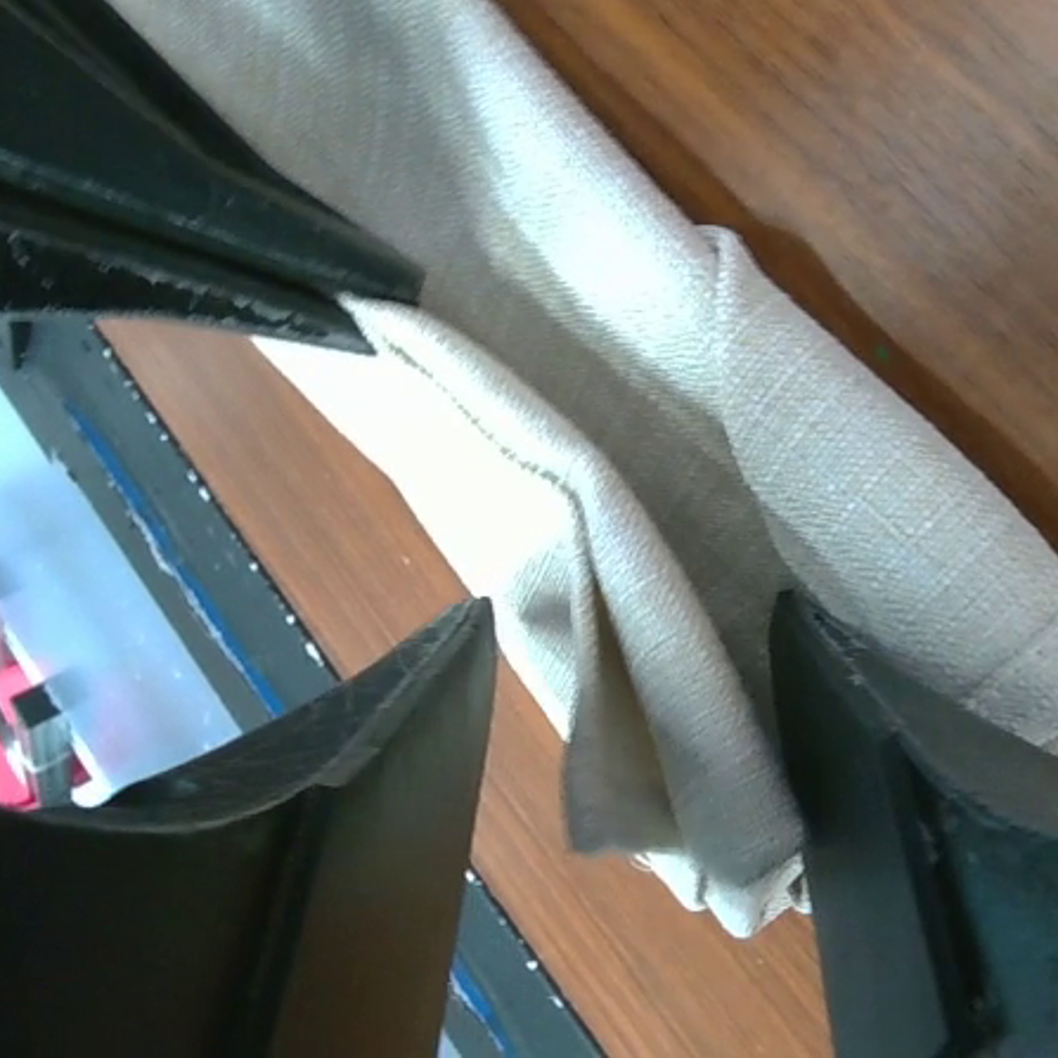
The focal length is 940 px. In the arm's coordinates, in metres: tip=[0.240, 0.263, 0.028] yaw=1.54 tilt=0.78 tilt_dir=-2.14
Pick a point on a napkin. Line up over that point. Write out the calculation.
Napkin: pixel (813, 467)
Where the gripper would land: (632, 616)
Gap right in the image ≈ 0.027 m
Gap up in the image ≈ 0.034 m
Image right, in the arm's axes = (cos(yaw), sin(yaw)) = (cos(1.54), sin(1.54)) = (0.031, 1.000)
Image up, in the arm's axes = (-sin(yaw), cos(yaw)) = (-1.000, 0.031)
Move = gap right * image right + gap up * image up = 0.027 * (0.031, 1.000) + 0.034 * (-1.000, 0.031) = (-0.033, 0.028) m
New position = tip + move = (0.240, 0.263) + (-0.033, 0.028) = (0.207, 0.291) m
Distance to move = sqrt((-0.033)^2 + 0.028^2) = 0.043 m
Already lined up (within 0.02 m)? 0.043 >= 0.02, so no
